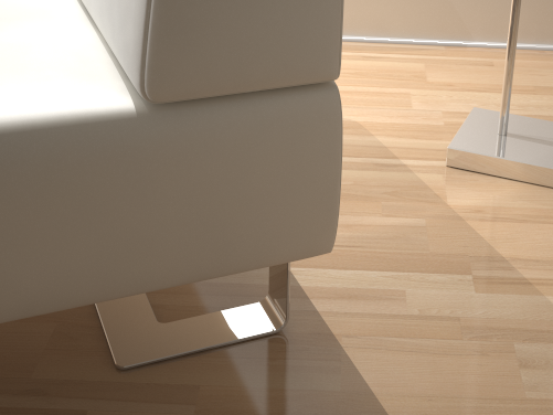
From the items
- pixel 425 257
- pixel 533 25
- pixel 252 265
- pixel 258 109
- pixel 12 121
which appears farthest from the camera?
pixel 533 25

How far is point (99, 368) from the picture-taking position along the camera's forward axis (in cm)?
114

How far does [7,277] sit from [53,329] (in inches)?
13.8

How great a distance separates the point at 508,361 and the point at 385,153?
0.54 meters

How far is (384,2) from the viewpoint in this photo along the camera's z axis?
2.03m

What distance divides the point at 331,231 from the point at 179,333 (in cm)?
30

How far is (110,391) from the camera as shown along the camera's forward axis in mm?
1106

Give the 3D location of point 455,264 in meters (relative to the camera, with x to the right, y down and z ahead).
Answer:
(0.24, 0.08, 1.32)

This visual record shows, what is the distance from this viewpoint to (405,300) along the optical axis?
49.1 inches

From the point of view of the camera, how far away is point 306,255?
3.20 ft

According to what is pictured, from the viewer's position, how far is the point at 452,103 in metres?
1.79

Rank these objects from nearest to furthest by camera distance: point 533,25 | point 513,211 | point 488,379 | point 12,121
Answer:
1. point 12,121
2. point 488,379
3. point 513,211
4. point 533,25

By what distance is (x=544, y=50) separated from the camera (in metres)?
2.04

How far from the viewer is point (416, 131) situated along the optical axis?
1676 mm

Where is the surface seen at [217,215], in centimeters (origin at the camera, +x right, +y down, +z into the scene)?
(-5, 1, 91)

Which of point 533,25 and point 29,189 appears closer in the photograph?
point 29,189

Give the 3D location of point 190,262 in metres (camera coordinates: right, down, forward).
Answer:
(-0.08, 0.05, 0.92)

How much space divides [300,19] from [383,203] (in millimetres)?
654

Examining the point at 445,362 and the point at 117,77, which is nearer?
the point at 117,77

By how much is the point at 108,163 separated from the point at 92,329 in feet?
1.33

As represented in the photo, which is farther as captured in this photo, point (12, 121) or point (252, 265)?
point (252, 265)

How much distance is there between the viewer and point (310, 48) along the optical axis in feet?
2.81

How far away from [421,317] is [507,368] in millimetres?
129
